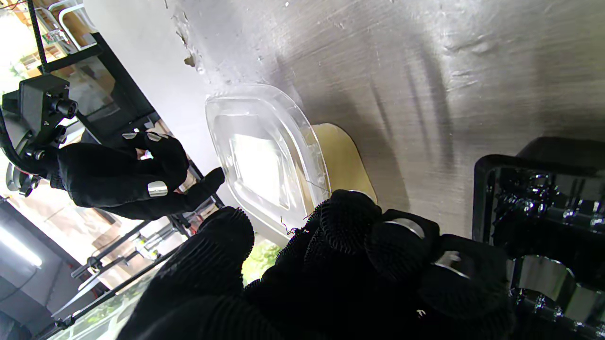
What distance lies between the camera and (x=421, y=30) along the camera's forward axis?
0.12m

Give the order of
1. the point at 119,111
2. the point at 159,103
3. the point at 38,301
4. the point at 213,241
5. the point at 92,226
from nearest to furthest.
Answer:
the point at 213,241, the point at 159,103, the point at 119,111, the point at 92,226, the point at 38,301

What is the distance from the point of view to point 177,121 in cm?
61.2

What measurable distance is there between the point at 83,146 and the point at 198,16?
0.565 ft

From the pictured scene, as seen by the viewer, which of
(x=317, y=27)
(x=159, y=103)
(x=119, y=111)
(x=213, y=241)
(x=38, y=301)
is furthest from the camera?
(x=38, y=301)

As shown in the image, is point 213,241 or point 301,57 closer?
point 213,241

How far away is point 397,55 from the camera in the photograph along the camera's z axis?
0.451 ft

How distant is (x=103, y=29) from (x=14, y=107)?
1.827ft

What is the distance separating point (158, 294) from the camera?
3.00 inches

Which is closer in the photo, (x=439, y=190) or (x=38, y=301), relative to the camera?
(x=439, y=190)

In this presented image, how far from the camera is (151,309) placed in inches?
2.84

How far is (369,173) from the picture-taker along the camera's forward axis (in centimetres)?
21.6

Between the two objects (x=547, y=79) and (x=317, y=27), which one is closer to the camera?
(x=547, y=79)

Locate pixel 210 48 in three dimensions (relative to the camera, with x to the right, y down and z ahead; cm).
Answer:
(-9.4, -14.6, 28.6)

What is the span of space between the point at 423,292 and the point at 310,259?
0.131 feet

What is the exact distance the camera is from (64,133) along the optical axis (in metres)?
0.26

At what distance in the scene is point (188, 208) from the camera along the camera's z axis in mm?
277

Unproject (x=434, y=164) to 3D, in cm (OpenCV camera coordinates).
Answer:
(8.7, -1.0, 16.2)

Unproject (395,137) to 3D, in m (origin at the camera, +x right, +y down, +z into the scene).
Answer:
(0.066, -0.029, 0.172)

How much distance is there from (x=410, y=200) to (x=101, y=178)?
0.849ft

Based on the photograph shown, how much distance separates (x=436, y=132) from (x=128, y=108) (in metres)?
1.89

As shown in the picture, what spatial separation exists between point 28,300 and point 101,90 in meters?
3.51

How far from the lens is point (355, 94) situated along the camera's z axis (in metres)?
0.17
